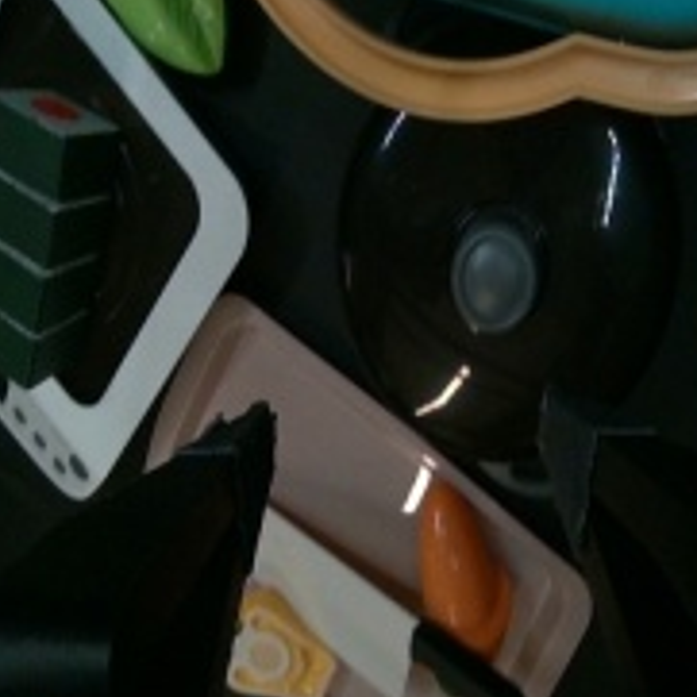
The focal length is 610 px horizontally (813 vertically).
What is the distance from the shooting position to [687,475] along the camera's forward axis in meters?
0.10

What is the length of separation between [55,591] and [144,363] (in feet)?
0.69

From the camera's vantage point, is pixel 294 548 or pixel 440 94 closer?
pixel 440 94

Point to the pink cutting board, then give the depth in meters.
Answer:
[325,452], 0.296 meters

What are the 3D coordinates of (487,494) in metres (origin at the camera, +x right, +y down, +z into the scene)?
(0.063, 0.049, 0.272)

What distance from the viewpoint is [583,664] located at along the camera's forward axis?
29.3cm

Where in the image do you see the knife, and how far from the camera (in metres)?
[383,633], 0.287 metres

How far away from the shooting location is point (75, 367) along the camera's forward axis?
29.2cm

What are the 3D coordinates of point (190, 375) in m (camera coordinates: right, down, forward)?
(-0.077, 0.010, 0.296)

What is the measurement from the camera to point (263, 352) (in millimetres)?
289

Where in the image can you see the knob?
(479, 259)

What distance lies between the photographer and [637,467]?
0.10 meters

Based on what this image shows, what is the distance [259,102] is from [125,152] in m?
0.06

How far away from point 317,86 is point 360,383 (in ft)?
0.33

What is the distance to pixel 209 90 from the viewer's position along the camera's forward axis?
0.27 m

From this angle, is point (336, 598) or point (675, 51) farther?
point (336, 598)

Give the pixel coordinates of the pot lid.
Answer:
(506, 240)

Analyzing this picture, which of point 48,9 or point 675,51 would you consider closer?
point 675,51

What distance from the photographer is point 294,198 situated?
0.887ft

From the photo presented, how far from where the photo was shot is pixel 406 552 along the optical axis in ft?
0.97

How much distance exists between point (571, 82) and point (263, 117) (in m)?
0.17
